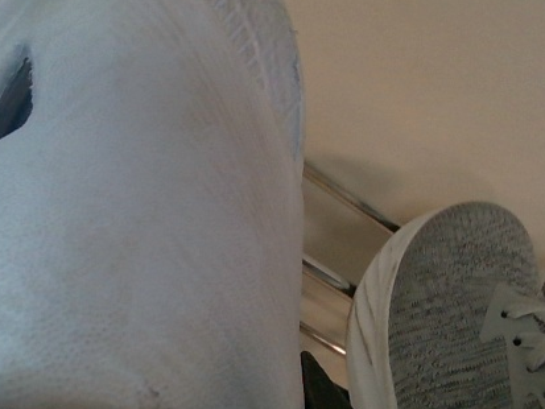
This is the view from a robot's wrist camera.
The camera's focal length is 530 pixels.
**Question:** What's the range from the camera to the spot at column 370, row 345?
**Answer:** about 22.5 cm

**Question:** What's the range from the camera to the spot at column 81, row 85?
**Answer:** about 7.1 cm

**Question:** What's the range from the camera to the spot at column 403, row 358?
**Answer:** about 21.0 cm

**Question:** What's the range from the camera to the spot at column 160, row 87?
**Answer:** about 7.4 cm

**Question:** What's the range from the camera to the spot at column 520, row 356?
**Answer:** about 19.3 cm

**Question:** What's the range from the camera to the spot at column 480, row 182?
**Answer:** about 30.1 cm

